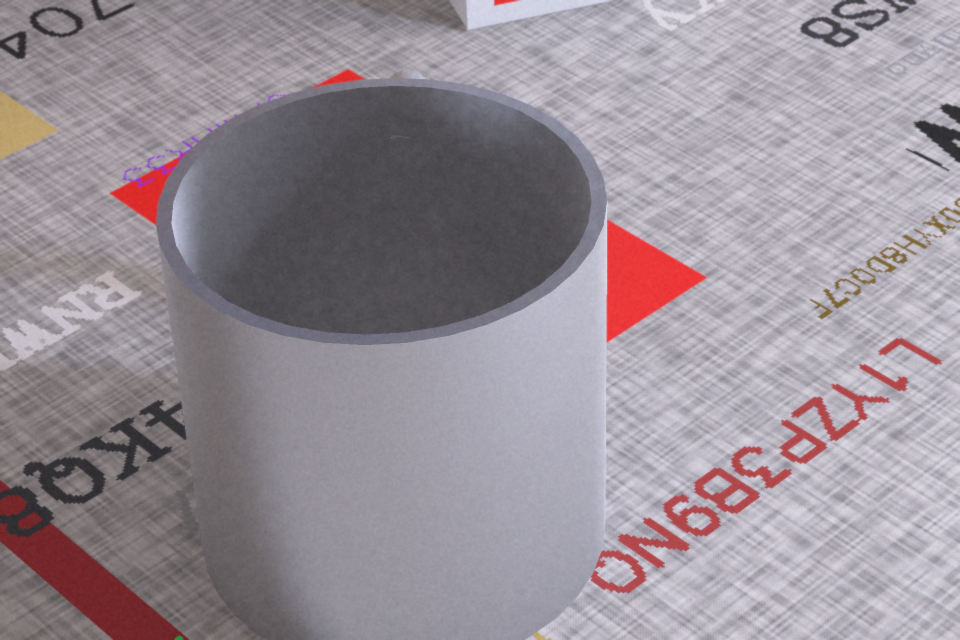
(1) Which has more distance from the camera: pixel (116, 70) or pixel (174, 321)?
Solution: Pixel (116, 70)
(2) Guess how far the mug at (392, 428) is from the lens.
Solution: 43.6 cm
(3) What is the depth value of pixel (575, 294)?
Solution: 44.2 cm
